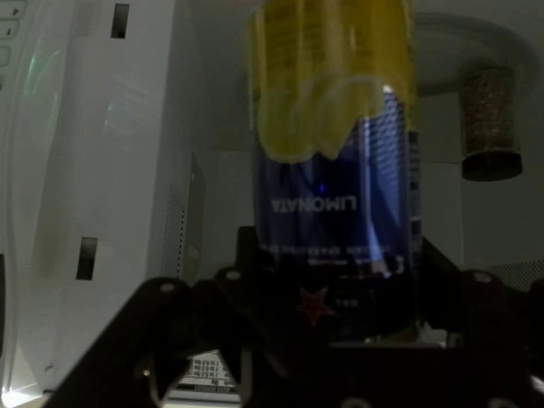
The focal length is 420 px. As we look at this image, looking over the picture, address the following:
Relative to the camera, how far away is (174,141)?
0.286 meters

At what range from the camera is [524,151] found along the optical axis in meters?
0.457

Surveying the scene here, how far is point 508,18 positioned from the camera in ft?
1.019

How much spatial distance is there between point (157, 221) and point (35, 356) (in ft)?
0.309

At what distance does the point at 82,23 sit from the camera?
0.248 metres

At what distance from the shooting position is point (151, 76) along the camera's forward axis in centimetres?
25.1

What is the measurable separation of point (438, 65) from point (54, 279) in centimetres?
34.5

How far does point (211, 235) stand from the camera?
571 mm

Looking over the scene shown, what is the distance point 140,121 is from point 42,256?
9.3 centimetres

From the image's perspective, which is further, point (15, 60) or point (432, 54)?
point (432, 54)

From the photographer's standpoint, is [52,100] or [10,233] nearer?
[10,233]

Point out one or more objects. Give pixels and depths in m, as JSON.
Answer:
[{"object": "yellow can", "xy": [327, 130], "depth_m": 0.125}, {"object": "turntable", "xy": [440, 51], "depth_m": 0.353}]

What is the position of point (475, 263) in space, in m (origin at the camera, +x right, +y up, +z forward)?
(0.263, -0.077, 0.555)

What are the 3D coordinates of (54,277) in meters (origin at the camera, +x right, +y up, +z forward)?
(-0.118, -0.040, 0.219)

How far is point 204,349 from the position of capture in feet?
0.387

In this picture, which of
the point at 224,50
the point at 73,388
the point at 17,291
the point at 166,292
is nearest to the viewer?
the point at 73,388

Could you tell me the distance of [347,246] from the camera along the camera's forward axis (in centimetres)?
12.5

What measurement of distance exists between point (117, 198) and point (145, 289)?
0.135 m
